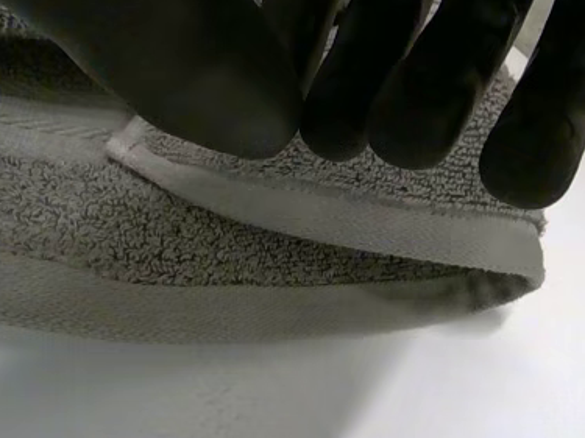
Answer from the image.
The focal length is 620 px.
Which one's nearer, the spot at pixel x=381, y=385 or the spot at pixel x=475, y=11? Answer: From the camera's viewpoint, the closer of the spot at pixel x=381, y=385 and the spot at pixel x=475, y=11 is the spot at pixel x=475, y=11.
Tell me: the spot at pixel x=217, y=351 or the spot at pixel x=492, y=286, which is nearer the camera? Answer: Weighing the spot at pixel x=217, y=351 against the spot at pixel x=492, y=286 for camera distance, the nearer is the spot at pixel x=217, y=351.
Is the spot at pixel x=470, y=392 nearer to the camera than the spot at pixel x=233, y=348, or the other way round? Answer: In this photo, of the spot at pixel x=233, y=348 and the spot at pixel x=470, y=392, the one closer to the camera is the spot at pixel x=233, y=348.
From this vantage point, how far off is the spot at pixel x=382, y=420? A rough figure will do. Answer: The distance from the camera to the spot at pixel x=382, y=420 is 7 in.
how far apart the spot at pixel x=492, y=286 and the spot at pixel x=382, y=420
A rough figure will do. Answer: Measured in 3D, the distance from the spot at pixel x=492, y=286 to the spot at pixel x=382, y=420 is 4 in.
What is the true 3D distance from the spot at pixel x=217, y=351 to the spot at pixel x=470, y=392? A rough figure will do. Answer: A straight line from the spot at pixel x=217, y=351 to the spot at pixel x=470, y=392 would be 4 in long.
